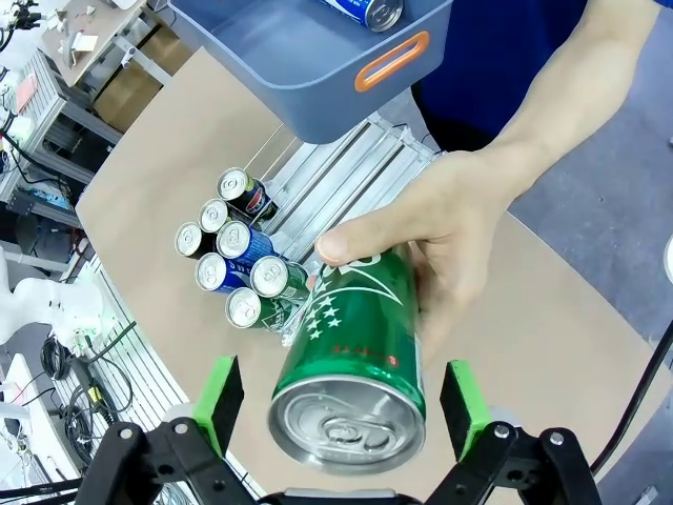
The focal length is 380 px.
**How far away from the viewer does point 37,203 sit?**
59.5 in

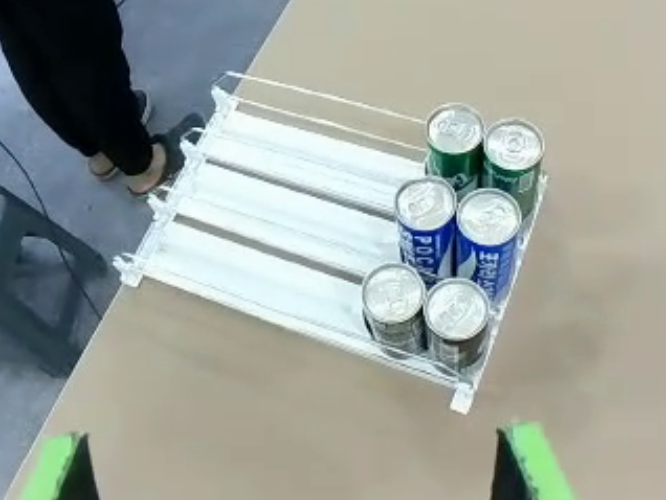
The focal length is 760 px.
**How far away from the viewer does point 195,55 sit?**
81.1 in

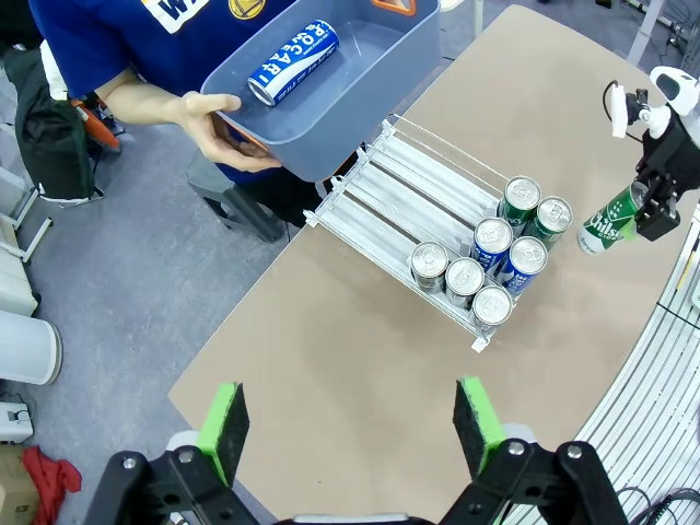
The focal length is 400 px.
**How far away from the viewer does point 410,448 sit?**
22.6 in

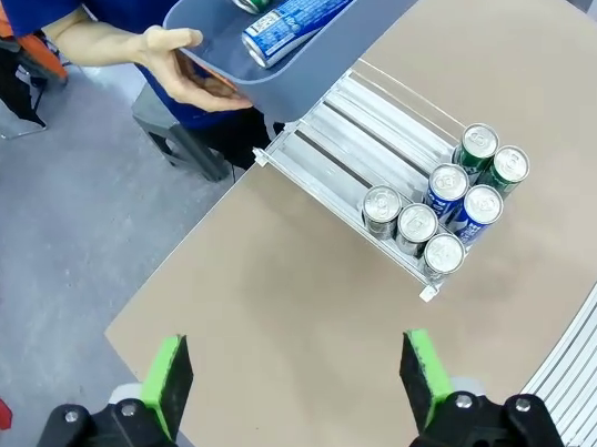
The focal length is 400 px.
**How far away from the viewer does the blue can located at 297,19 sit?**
16.5 in

